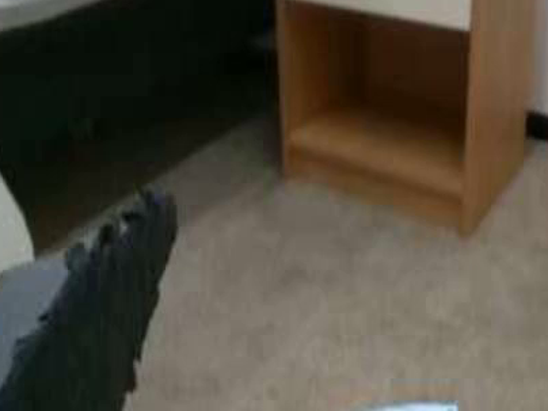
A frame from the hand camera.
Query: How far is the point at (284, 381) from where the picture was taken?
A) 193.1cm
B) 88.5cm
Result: B
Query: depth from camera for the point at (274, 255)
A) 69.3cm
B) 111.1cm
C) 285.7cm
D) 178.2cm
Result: B
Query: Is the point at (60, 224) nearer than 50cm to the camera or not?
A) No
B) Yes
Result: A
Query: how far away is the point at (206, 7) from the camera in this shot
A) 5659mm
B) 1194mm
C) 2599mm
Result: B
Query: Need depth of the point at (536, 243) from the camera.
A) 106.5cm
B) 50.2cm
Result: A
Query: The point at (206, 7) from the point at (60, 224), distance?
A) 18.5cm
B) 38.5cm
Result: B
